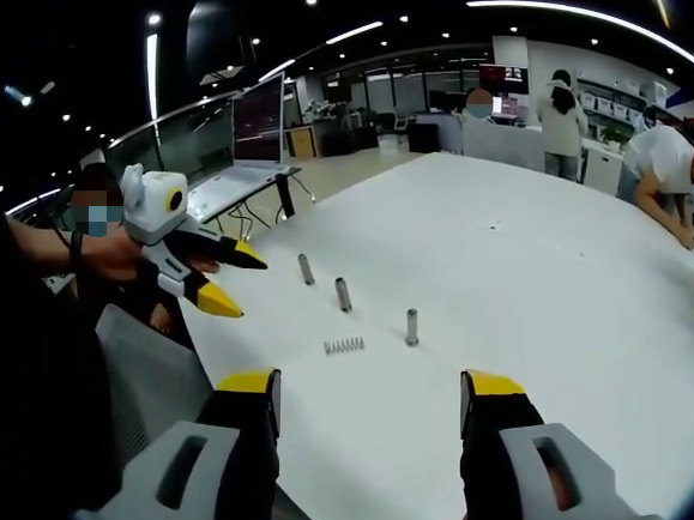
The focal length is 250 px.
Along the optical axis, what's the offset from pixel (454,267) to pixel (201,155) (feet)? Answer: 14.5 ft
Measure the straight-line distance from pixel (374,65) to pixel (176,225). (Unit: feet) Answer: 20.3 ft
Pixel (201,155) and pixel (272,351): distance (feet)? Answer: 20.0 ft
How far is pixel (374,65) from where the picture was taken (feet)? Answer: 14.8 ft
